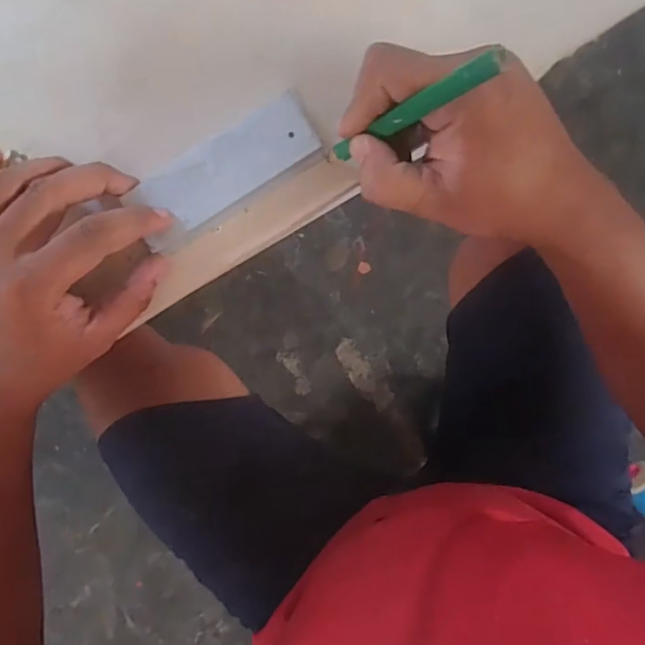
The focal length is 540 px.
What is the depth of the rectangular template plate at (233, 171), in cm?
32.2
